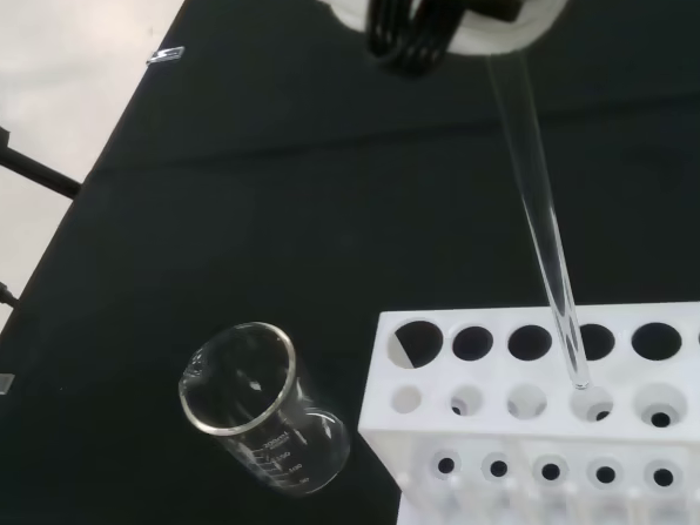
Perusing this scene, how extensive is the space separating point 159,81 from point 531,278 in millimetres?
534

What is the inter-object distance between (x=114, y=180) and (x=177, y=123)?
89 mm

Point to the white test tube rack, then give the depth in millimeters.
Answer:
(570, 428), 320 millimeters

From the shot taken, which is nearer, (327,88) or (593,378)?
(593,378)

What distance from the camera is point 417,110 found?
2.095 ft

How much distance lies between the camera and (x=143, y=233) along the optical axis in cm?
66.8

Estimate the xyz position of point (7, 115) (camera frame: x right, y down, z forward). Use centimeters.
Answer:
(-125.5, -54.0, 268.4)

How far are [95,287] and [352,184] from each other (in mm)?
246

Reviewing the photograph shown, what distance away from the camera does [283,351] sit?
40.4 centimetres

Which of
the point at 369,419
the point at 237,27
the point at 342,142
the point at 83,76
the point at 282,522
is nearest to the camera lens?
the point at 369,419

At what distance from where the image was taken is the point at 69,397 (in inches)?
22.42

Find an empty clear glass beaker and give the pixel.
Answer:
[264,410]

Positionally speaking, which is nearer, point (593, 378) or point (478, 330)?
point (593, 378)

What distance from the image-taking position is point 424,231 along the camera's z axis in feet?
1.79

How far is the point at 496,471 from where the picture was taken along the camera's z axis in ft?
1.34

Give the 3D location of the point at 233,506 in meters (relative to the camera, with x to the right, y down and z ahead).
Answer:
(-0.074, 0.155, 0.459)

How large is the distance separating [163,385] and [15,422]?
13.1 cm

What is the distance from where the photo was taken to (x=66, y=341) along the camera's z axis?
0.61 metres

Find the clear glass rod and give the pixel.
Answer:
(538, 216)

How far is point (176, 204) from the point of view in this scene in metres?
0.68
